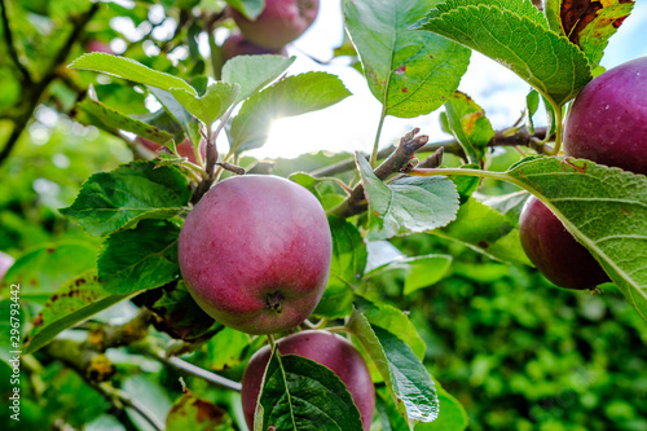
(1) What depth would a depth sensor at the camera report for the ripe apple at (256, 253)? Report lengths in mm. Answer in JSON.
Solution: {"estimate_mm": 304}
(2) what is distance of the green leaf at (128, 197) to the camera
Report lengths in mm. Answer in JSON.
Solution: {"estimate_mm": 344}
(3) Between the green leaf at (128, 197) and the ripe apple at (256, 253), what's the distance? Report lengths in mm. Answer in JSON.
Solution: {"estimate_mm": 82}
(4) distance from pixel (293, 259) to pixel (372, 29)? Report lengths in mm. Answer in JSON.
Solution: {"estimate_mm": 127}
(5) Can you tell me which is farther away, pixel (293, 259) or pixel (230, 339)? Answer in JSON.
Solution: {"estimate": "pixel (230, 339)"}
(6) In this picture, how far from the camera is pixel (372, 29)? Report lengths in mm. Answer in JSON.
Solution: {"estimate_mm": 352}
